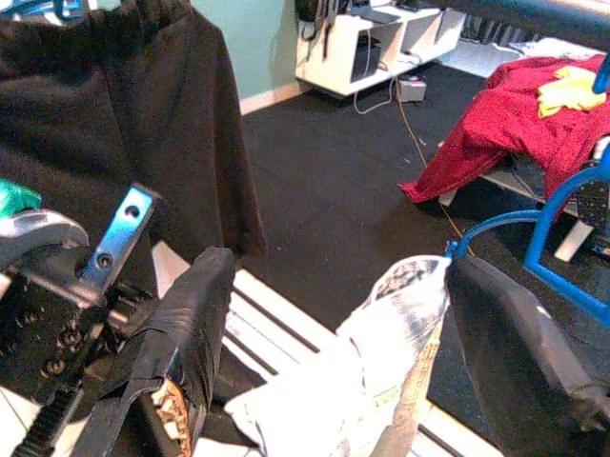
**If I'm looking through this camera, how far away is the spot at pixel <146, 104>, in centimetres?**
48.0 centimetres

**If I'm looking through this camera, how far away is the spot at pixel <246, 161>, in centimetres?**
65.9 centimetres

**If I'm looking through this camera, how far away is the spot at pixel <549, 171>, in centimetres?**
107.8 centimetres

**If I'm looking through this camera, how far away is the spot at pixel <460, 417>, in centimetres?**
91.7 centimetres

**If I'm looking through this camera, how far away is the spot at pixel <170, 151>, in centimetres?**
53.9 centimetres

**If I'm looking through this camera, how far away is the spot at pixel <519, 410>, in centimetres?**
7.0 centimetres

